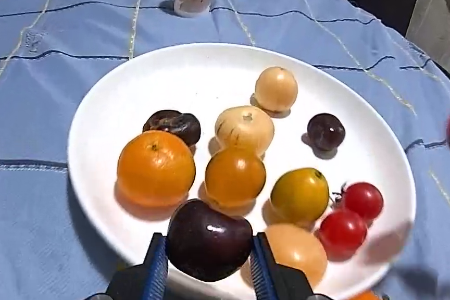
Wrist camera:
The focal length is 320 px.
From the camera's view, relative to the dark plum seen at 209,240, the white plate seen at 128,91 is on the left.
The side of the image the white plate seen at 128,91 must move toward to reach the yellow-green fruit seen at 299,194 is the right.
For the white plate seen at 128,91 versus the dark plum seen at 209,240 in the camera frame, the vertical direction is up.
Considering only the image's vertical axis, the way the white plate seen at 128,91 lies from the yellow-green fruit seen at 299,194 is up.
